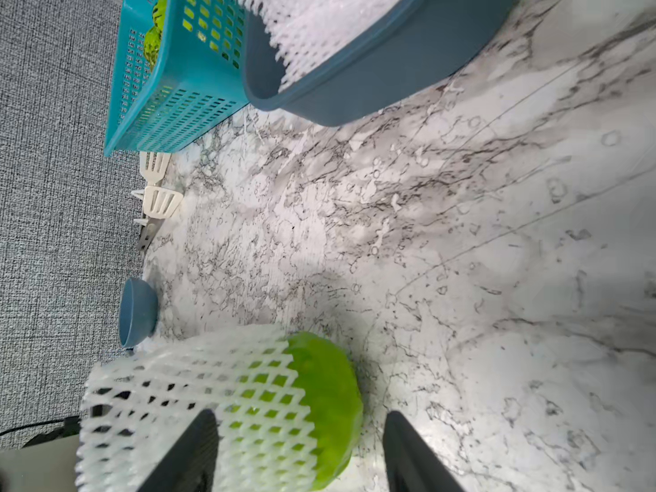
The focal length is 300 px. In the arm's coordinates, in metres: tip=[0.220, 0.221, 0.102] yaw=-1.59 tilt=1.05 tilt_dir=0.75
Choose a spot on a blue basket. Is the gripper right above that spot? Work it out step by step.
Blue basket: pixel (167, 105)
Spot straight below the gripper: (446, 393)
Offset right in the image ≈ -0.234 m
Offset up in the image ≈ 0.249 m
Image right, in the arm's axes = (cos(yaw), sin(yaw)) = (cos(-1.59), sin(-1.59)) = (-0.019, -1.000)
Image up, in the arm's axes = (-sin(yaw), cos(yaw)) = (1.000, -0.019)
Move = offset right × image right + offset up × image up = -0.234 × (-0.019, -1.000) + 0.249 × (1.000, -0.019) = (0.253, 0.229) m
New position = tip + move = (0.220, 0.221) + (0.253, 0.229) = (0.473, 0.450) m
Length of the move = √(0.253² + 0.229²) = 0.341 m
Lined up (within 0.02 m)? 0.341 ≥ 0.02, so no
